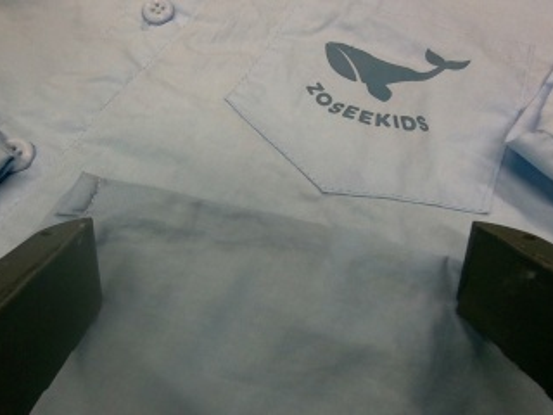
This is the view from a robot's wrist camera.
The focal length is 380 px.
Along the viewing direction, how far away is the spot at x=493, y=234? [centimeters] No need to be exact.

Roughly 8 centimeters.

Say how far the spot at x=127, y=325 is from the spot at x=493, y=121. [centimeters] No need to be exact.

I get 13 centimeters.

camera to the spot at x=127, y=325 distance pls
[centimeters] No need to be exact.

Maybe 9 centimeters.

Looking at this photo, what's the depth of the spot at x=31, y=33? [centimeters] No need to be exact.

Roughly 13 centimeters.

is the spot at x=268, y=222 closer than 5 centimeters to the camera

no

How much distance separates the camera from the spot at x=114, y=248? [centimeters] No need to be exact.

Roughly 10 centimeters from the viewpoint.

